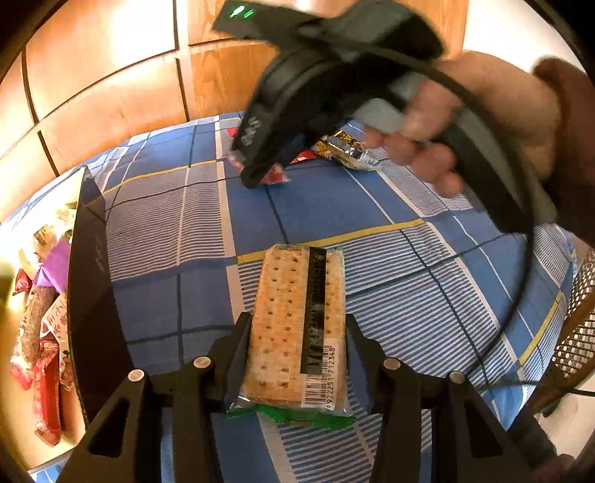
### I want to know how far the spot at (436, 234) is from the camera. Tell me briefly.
That's 17.6 centimeters.

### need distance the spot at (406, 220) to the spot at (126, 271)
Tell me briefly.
Best guess: 23.7 centimeters.

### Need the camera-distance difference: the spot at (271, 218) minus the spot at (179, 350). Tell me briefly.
7.2 centimeters farther.

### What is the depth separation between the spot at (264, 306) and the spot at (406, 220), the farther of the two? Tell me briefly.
Roughly 7.4 centimeters farther from the camera.

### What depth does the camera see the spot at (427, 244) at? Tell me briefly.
About 16.8 centimeters.

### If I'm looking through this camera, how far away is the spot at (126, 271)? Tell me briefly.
It's about 13.9 centimeters away.

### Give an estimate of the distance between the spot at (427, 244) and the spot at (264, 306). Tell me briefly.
It's about 14.2 centimeters.

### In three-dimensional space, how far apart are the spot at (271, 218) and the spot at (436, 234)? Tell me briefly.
Estimated: 14.5 centimeters.

